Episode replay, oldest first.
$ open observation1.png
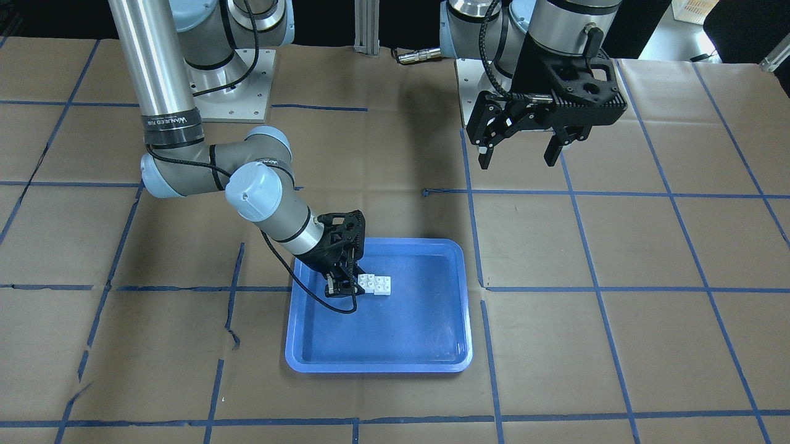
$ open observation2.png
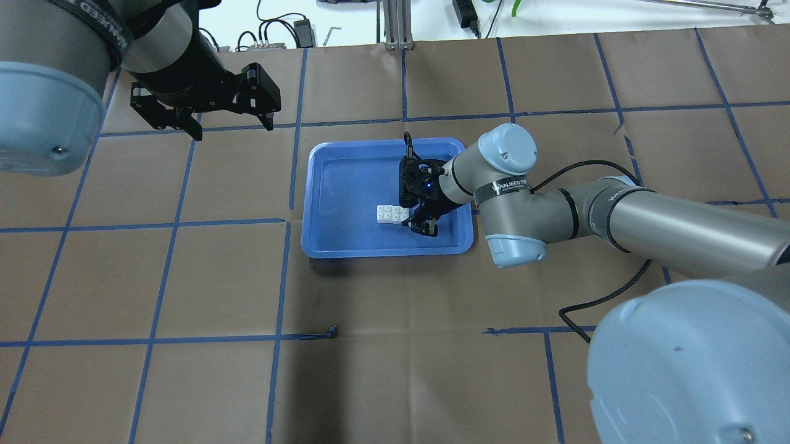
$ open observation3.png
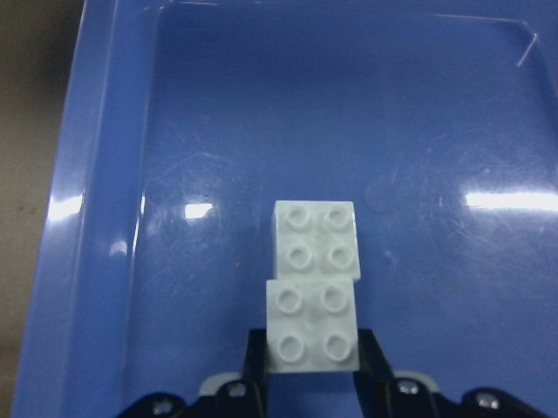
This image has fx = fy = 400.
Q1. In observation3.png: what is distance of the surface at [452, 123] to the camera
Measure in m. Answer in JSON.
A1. {"result_m": 0.208}

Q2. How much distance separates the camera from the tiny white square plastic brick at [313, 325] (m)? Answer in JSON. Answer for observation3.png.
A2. {"result_m": 0.142}

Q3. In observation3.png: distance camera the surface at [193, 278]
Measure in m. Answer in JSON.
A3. {"result_m": 0.167}

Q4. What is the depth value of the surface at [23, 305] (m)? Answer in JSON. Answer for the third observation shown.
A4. {"result_m": 0.157}

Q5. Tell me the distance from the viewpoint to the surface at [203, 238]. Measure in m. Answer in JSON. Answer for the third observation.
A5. {"result_m": 0.173}

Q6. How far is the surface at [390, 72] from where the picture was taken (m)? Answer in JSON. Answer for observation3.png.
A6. {"result_m": 0.216}

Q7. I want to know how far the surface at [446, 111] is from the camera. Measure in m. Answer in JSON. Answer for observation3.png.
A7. {"result_m": 0.210}

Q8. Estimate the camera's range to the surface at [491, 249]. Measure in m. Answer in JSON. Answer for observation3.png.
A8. {"result_m": 0.184}

